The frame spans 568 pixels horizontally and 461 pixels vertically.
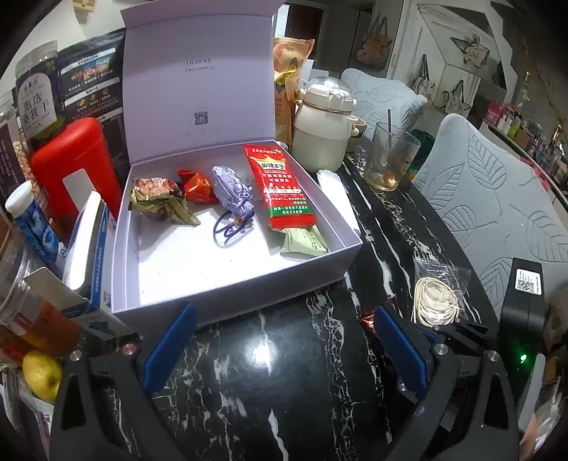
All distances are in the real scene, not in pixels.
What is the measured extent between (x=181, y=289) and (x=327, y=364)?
0.16 metres

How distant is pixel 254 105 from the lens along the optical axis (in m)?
0.27

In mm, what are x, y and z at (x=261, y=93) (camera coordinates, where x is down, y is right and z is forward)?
(-216, -32, 267)

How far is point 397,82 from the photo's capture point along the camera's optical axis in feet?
1.68

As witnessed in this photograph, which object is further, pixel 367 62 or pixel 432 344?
pixel 367 62

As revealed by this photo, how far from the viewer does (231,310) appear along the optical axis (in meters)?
0.18

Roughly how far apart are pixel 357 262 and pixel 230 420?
215mm

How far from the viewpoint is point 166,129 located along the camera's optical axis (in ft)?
0.78

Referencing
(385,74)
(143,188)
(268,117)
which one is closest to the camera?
(143,188)

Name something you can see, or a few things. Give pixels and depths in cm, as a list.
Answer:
- red foil sweet [197,186]: 25.1 cm
- flat glossy red snack packet [282,186]: 25.0 cm
- crumpled gold-green foil wrapper [159,204]: 21.1 cm
- lilac fabric pouch [233,193]: 24.1 cm
- pale green sachet [305,243]: 22.8 cm
- box [234,287]: 15.2 cm

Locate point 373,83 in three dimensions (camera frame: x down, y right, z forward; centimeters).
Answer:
(-55.7, 32.3, 57.8)

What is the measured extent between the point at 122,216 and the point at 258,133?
0.721 feet

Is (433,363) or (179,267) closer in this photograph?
(433,363)

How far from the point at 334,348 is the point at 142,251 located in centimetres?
23.0

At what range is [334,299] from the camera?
0.21m

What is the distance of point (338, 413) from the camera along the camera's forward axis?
0.453 ft

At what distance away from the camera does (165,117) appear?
0.753 feet

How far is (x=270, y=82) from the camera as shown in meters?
0.26
